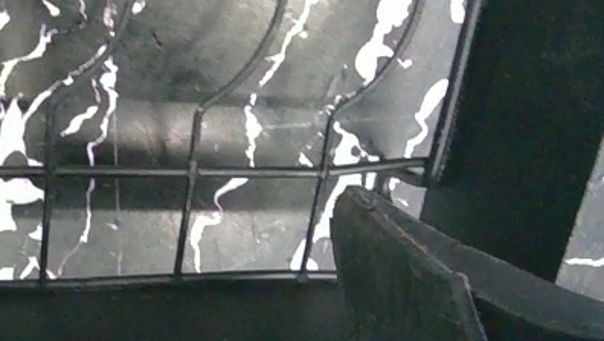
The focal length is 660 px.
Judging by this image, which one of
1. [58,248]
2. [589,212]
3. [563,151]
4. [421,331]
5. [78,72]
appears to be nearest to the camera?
[421,331]

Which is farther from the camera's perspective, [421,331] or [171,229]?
[171,229]

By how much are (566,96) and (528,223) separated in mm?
29

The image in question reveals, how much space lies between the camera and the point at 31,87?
167 mm

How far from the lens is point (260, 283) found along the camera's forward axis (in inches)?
8.16

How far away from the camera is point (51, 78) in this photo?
0.551 ft

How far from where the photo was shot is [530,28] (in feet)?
0.515

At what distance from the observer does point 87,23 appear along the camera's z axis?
16.5cm

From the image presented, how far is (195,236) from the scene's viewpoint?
0.202 m

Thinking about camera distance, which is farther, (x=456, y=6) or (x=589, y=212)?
(x=589, y=212)

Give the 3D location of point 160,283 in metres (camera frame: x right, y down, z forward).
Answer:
(-0.043, 0.035, 0.201)

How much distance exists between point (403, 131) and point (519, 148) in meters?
0.052

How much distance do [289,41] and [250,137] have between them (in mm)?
30

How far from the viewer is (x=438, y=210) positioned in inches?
7.50

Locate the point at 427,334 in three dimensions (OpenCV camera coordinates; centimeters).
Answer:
(1.7, 2.3, 10.2)

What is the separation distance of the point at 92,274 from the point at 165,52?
0.073 metres

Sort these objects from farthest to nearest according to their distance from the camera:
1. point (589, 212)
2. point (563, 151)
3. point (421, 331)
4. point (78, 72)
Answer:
point (589, 212) → point (78, 72) → point (563, 151) → point (421, 331)

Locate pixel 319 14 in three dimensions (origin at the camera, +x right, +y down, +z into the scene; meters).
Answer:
(0.004, -0.043, 0.185)

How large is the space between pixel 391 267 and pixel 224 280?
101 millimetres

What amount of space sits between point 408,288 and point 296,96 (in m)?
0.095

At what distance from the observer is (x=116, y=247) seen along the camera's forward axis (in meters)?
0.195

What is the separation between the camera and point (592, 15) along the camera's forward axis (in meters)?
0.140
